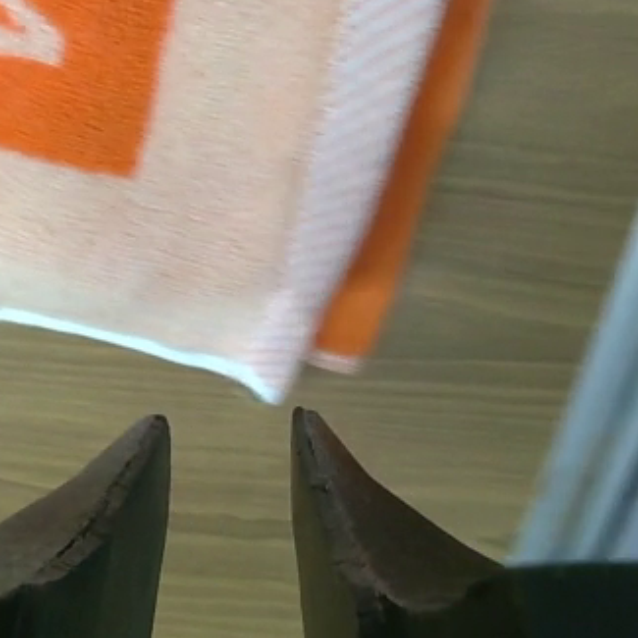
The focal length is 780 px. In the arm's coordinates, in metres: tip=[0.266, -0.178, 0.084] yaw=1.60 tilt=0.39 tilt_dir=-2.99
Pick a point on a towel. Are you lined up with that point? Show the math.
Towel: pixel (132, 99)
Going straight down, the gripper lands at: (246, 312)
Offset right in the picture ≈ -0.023 m
Offset up in the picture ≈ 0.053 m
Picture right, in the arm's axes = (cos(yaw), sin(yaw)) = (cos(1.60), sin(1.60)) = (-0.029, 1.000)
Picture up, in the arm's axes = (-sin(yaw), cos(yaw)) = (-1.000, -0.029)
Move = offset right × picture right + offset up × picture up = -0.023 × (-0.029, 1.000) + 0.053 × (-1.000, -0.029) = (-0.052, -0.025) m
Target = tip + move = (0.266, -0.178) + (-0.052, -0.025) = (0.214, -0.203) m
Distance to move = √((-0.052)² + (-0.025)²) = 0.058 m
Lined up (within 0.02 m)? 0.058 ≥ 0.02, so no
